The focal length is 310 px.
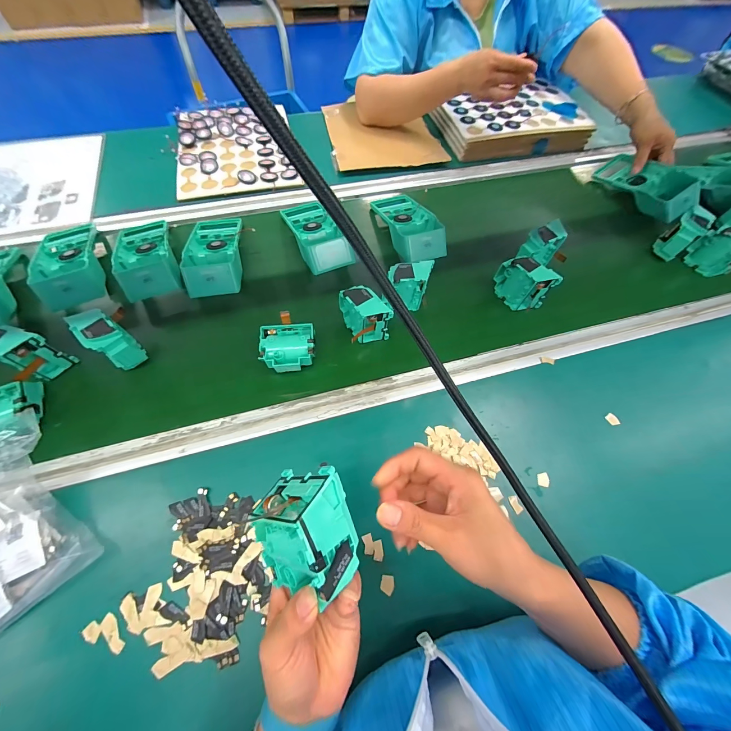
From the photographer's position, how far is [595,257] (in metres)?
0.724

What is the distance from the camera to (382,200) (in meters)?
0.620

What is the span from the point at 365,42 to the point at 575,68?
49.8 centimetres

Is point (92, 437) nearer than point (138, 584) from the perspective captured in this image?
No

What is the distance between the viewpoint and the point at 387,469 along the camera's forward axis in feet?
0.784

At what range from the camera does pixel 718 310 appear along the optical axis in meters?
0.521

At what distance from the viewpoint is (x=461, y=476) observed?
0.743 feet

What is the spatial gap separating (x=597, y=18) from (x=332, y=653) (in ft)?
3.835

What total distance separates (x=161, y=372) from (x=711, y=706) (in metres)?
0.616

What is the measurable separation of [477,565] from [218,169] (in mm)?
780

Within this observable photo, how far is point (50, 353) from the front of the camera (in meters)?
0.417

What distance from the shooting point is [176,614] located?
32.4cm

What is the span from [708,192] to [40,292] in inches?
48.92

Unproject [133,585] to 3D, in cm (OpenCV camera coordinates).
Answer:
(-24.8, 23.5, 33.5)

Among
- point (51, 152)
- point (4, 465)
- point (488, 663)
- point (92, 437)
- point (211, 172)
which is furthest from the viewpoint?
point (51, 152)

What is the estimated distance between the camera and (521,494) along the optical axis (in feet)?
0.590

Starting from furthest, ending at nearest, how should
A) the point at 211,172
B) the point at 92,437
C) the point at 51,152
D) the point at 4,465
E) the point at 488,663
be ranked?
the point at 51,152
the point at 211,172
the point at 92,437
the point at 4,465
the point at 488,663

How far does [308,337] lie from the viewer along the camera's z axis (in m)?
0.441

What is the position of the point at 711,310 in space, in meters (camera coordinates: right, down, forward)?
(0.573, -0.092, 0.518)

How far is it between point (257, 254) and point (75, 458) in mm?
396

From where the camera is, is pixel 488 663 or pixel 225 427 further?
pixel 225 427

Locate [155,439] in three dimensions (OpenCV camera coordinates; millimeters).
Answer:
(-270, 95, 402)

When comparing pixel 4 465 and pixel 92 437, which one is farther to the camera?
pixel 92 437
